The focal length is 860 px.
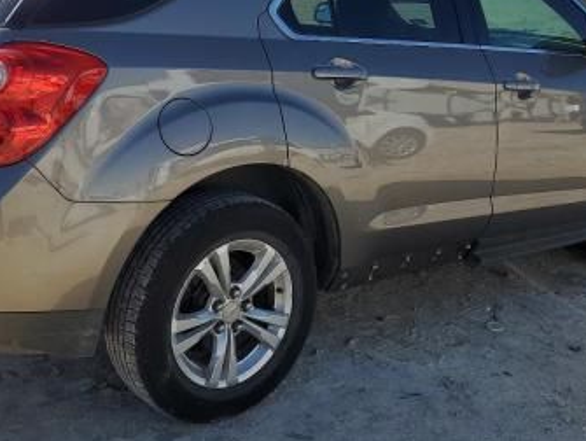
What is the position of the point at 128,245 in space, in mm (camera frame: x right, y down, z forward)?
(-532, 81, 2779)

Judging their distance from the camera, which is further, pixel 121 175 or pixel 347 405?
pixel 347 405

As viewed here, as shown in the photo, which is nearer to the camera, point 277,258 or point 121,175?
point 121,175

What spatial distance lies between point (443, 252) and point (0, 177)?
2.03 metres

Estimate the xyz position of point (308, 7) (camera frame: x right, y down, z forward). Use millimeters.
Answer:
(59, -800, 3184)

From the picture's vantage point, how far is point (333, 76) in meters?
3.16

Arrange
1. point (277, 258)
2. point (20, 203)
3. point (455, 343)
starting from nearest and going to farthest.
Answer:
point (20, 203) → point (277, 258) → point (455, 343)

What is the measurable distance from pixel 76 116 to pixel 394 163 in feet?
4.46

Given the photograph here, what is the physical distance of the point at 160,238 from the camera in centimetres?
284

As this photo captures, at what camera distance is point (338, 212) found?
10.9 ft

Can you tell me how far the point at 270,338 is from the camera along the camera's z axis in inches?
128

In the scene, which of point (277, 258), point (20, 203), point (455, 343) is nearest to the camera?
point (20, 203)

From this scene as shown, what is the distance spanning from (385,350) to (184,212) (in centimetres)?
136

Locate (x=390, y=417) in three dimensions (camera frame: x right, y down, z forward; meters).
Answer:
(0.36, 0.73, 3.29)

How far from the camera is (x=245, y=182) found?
3.19m

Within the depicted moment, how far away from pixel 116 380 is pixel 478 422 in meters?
1.41

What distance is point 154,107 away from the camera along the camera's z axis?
8.93 feet

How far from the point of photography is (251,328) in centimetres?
321

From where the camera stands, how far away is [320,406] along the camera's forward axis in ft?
10.9

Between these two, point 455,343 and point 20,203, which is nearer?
point 20,203

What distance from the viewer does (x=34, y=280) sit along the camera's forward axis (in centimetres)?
265

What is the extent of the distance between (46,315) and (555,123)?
2.54 meters

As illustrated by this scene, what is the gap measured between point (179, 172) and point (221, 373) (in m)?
0.79
